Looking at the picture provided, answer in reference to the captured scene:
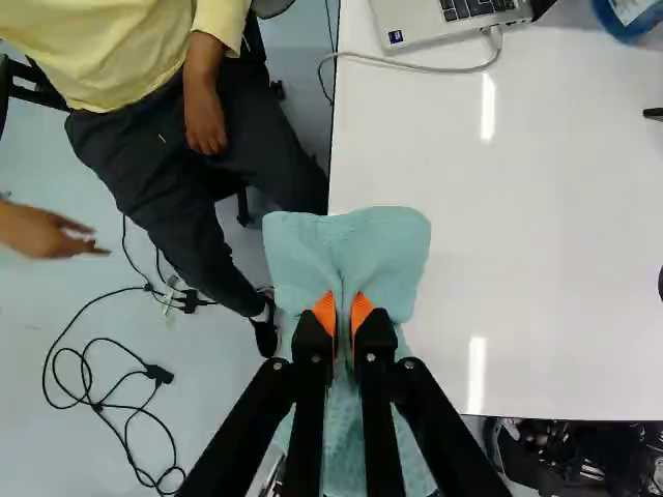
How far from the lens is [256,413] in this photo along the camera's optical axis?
0.10 m

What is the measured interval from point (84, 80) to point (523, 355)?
0.84 metres

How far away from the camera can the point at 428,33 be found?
0.34 metres

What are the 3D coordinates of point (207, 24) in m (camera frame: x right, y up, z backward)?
(-0.229, 0.400, -0.413)

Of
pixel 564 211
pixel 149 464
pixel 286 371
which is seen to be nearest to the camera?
pixel 286 371

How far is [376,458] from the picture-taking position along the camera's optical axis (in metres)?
0.09

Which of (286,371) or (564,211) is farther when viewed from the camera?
(564,211)

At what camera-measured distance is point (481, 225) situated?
0.33 metres

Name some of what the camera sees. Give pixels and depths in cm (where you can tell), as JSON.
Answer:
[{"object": "white table", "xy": [540, 227], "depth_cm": 32.8}, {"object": "green towel", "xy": [388, 250]}]

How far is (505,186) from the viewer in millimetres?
334

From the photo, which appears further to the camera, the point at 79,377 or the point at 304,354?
the point at 79,377

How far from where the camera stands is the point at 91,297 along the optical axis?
118.9 cm

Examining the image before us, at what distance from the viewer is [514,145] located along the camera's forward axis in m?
0.34

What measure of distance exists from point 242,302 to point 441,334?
0.68m

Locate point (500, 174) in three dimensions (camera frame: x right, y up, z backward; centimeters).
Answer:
(21.8, 11.3, -33.6)

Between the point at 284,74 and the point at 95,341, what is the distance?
5.195ft

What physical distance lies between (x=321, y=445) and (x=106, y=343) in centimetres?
160.2

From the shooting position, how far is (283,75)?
1174 mm
